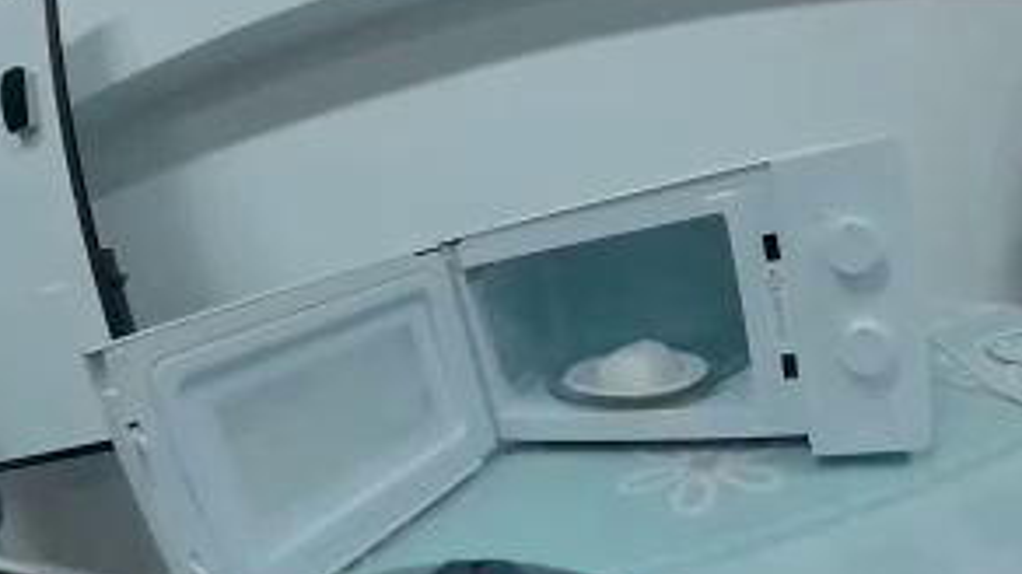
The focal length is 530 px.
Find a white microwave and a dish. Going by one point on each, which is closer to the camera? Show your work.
White microwave: pixel (859, 313), depth ≈ 33.5 cm
Dish: pixel (638, 376), depth ≈ 51.9 cm
Compare the depths: 33.5 < 51.9
Closer: white microwave
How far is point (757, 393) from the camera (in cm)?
42.7
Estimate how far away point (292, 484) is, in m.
0.419
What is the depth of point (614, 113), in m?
0.944
